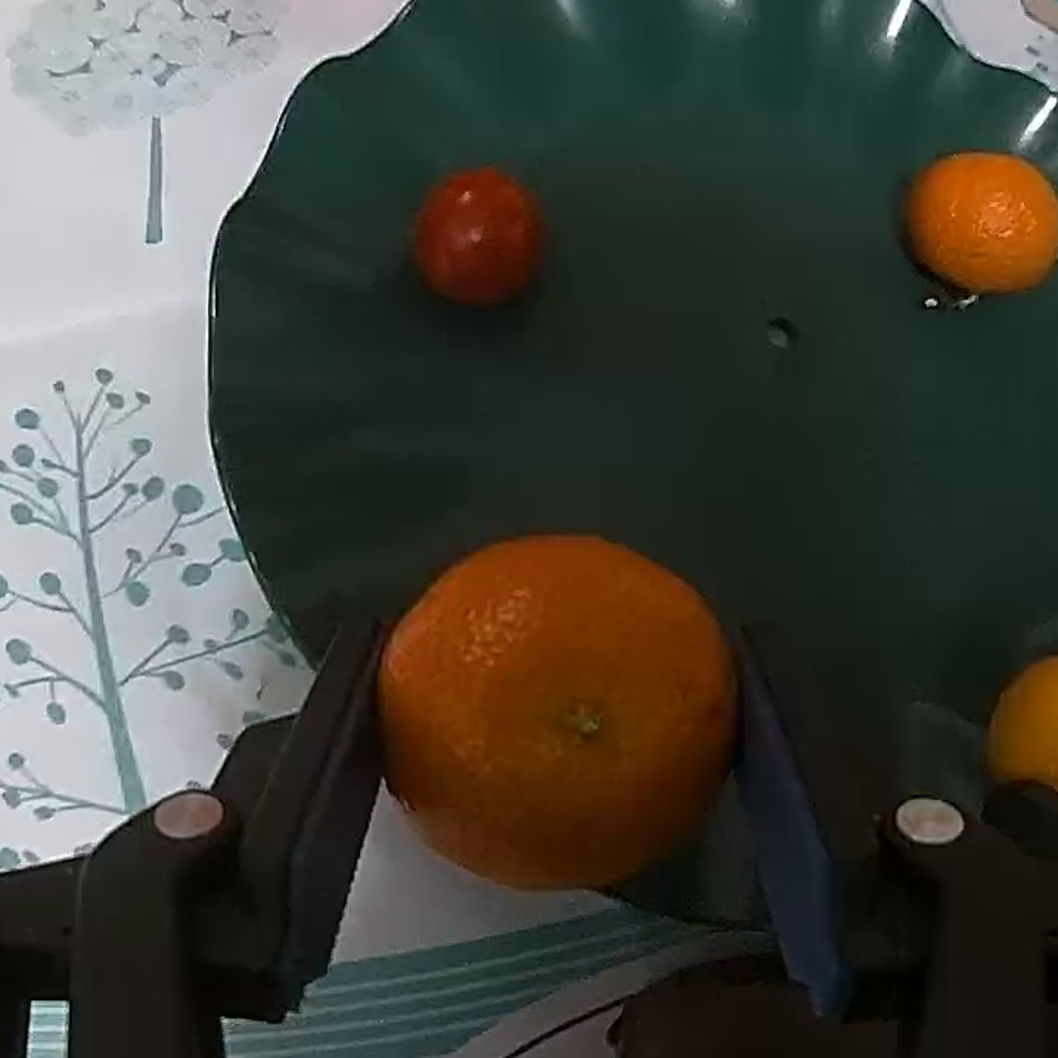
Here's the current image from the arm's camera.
If the orange at x=555, y=686 and the small red tomato at x=474, y=233 swapped places, would the orange at x=555, y=686 end up closer to the camera than it is now? no
If a flash went off at the camera, which object would its light reach last, the orange at x=555, y=686 or the small red tomato at x=474, y=233? the small red tomato
